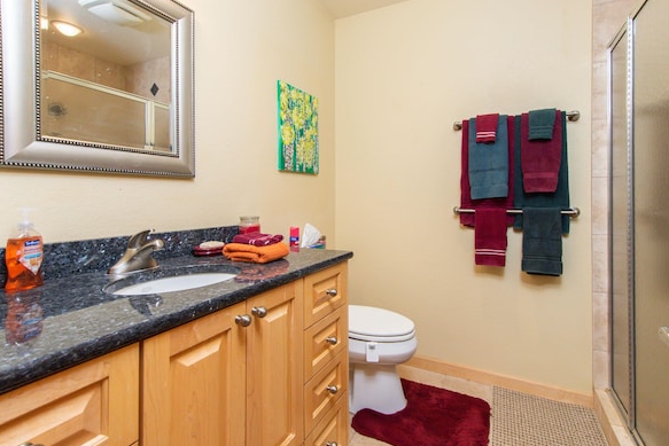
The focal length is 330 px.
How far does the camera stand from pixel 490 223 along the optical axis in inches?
72.8

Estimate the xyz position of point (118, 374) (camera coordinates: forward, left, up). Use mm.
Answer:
(547, 355, -249)

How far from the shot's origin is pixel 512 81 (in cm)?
186

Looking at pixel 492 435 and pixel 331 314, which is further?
pixel 492 435

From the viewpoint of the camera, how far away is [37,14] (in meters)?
0.87

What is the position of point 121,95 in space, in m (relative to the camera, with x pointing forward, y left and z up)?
(1.08, 0.70, 0.42)

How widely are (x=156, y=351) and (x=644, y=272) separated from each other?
1.69 meters

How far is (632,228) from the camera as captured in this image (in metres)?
1.38

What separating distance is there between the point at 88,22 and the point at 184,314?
0.97m

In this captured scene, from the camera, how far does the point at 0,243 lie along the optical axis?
0.83 metres

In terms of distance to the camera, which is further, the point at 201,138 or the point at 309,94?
the point at 309,94

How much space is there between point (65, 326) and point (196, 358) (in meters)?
0.24

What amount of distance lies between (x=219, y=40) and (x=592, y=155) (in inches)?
74.6

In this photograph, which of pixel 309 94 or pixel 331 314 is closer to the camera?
pixel 331 314

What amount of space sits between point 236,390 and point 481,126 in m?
1.77

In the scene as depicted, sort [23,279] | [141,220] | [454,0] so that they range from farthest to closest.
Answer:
[454,0]
[141,220]
[23,279]

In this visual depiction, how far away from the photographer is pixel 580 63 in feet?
5.60

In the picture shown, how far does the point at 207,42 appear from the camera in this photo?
1363 mm

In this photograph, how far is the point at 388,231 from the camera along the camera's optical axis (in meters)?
2.23

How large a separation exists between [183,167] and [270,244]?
0.45 meters

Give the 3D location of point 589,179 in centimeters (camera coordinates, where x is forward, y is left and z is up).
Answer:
(170, -132, 23)

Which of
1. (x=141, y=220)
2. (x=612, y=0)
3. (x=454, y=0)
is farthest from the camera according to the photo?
(x=454, y=0)

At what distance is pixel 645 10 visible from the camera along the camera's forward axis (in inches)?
49.3
